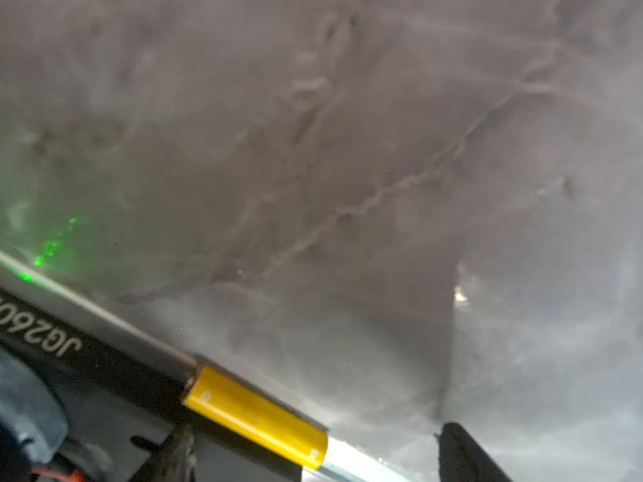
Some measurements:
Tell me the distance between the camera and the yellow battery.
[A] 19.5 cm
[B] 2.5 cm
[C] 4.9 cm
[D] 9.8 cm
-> D
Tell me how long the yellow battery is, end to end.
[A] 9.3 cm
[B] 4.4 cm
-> B
